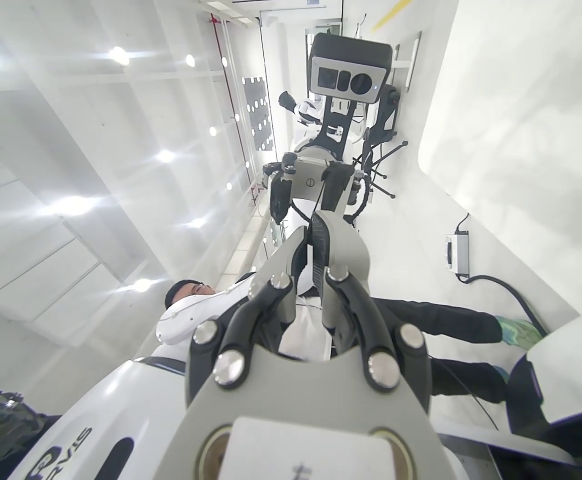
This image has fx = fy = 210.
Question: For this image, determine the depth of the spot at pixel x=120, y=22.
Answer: 360.2 centimetres

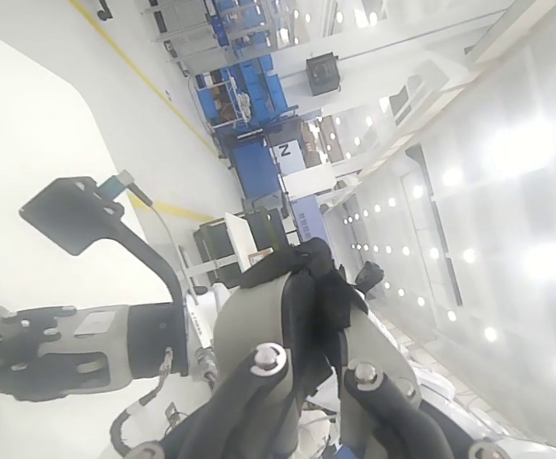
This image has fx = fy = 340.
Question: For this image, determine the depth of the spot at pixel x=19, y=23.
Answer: 213.5 centimetres

